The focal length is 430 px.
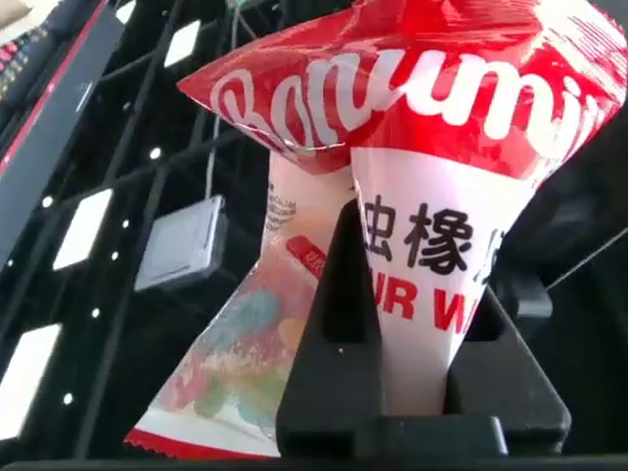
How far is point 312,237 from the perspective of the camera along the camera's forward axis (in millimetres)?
123

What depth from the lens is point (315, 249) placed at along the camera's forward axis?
12.2 cm

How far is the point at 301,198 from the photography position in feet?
0.402

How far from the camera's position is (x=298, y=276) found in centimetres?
12.3

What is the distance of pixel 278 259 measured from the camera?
12.7 cm
